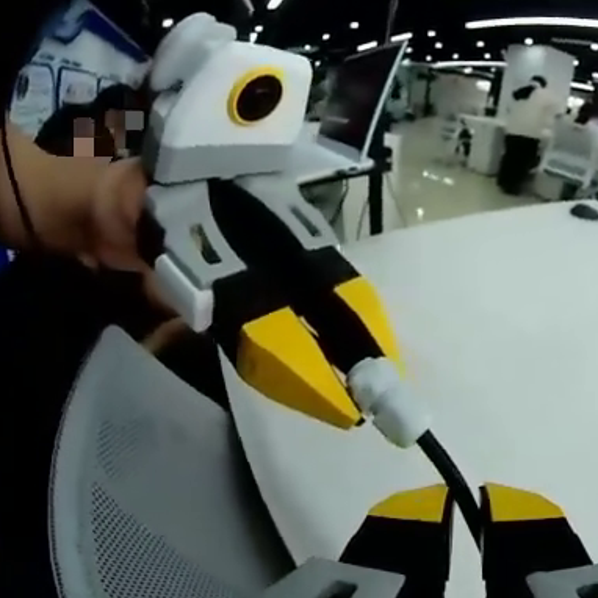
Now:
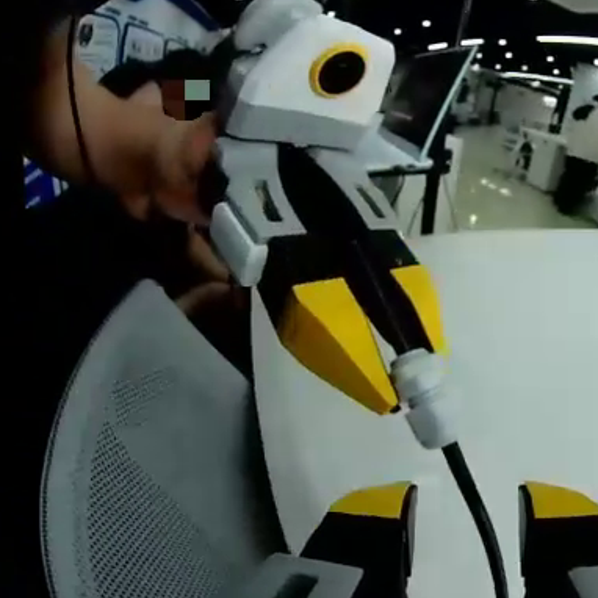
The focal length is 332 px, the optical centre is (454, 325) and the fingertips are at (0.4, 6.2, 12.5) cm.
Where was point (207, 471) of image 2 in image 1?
[202, 507]
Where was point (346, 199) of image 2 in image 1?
[281, 223]
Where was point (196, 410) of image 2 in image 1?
[179, 451]
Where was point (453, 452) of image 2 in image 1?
[428, 441]
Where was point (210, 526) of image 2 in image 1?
[211, 558]
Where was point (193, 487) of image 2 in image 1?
[189, 525]
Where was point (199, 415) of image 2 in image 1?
[183, 455]
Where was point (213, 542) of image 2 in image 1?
[216, 572]
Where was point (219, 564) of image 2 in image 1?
[224, 590]
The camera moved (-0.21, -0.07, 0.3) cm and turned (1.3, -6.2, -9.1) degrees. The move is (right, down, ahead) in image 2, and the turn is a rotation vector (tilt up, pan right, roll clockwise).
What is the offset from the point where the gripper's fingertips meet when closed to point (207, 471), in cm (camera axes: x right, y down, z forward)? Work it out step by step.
Same point in image 1: (202, 507)
Lens distortion: too large to triangulate
Depth ≈ 19.7 cm
Right of the camera ≈ -20.3 cm
Down from the camera ≈ 12.1 cm
From the fingertips = (right, down, depth) − fingertips = (-20.3, 12.1, 19.7) − (0.4, 6.2, 12.5) = (-20.7, 5.9, 7.2) cm
Would closing now pinch that exact spot? no
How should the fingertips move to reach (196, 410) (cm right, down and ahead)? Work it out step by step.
Same point in image 1: (179, 451)
Lens distortion: too large to triangulate
Depth ≈ 21.9 cm
Right of the camera ≈ -22.6 cm
Down from the camera ≈ 7.5 cm
From the fingertips = (right, down, depth) − fingertips = (-22.6, 7.5, 21.9) − (0.4, 6.2, 12.5) = (-23.0, 1.3, 9.4) cm
Would closing now pinch that exact spot? no
